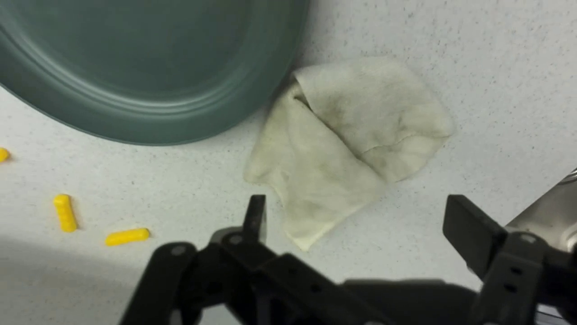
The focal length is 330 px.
How wide must the gripper open to fit around the folded cloth? (in cm)
Answer:
17.5
how far the folded cloth at (333, 136) from the plate at (148, 67)
(in cm)
Answer:
16.5
